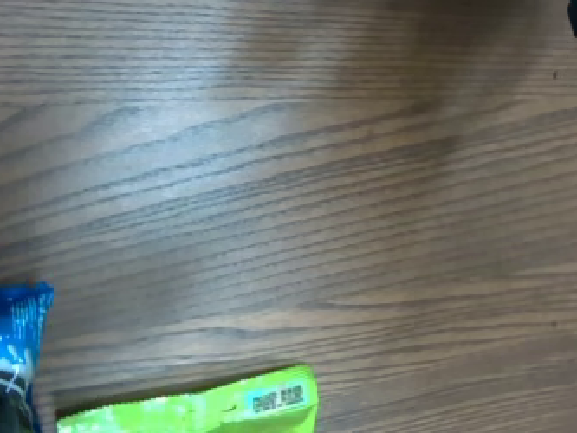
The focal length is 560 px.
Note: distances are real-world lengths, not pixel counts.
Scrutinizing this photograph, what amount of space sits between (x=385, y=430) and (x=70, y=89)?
10.96 inches

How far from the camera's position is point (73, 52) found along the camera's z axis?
11.39 inches

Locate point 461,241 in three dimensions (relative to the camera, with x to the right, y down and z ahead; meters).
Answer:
(0.117, 0.017, 0.375)

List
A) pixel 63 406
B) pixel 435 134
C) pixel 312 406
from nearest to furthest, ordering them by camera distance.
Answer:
pixel 63 406 → pixel 312 406 → pixel 435 134

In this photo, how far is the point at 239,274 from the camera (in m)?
0.325

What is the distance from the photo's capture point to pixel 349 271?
34.8cm

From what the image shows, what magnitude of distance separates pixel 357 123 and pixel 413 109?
0.134 ft

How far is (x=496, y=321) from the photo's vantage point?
38.9cm

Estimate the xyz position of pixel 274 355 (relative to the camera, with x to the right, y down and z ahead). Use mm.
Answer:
(-8, 83, 334)

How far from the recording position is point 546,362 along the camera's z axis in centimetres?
40.6

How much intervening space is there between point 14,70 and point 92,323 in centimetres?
13.3

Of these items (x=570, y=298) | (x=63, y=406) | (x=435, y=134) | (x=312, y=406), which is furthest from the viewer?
(x=570, y=298)

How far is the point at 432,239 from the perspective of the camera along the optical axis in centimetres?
36.7

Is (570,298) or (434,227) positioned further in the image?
(570,298)

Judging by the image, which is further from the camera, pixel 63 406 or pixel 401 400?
pixel 401 400

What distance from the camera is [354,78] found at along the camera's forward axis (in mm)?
343

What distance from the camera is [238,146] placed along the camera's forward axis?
1.052ft

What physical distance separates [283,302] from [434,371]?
0.120 m

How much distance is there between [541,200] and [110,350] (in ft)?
0.996

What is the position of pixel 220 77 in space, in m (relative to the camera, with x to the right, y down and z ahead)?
(-0.037, -0.077, 0.315)

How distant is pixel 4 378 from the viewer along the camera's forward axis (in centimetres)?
25.2

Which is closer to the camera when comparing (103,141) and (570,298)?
(103,141)

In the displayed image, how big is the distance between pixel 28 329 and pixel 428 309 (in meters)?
0.239
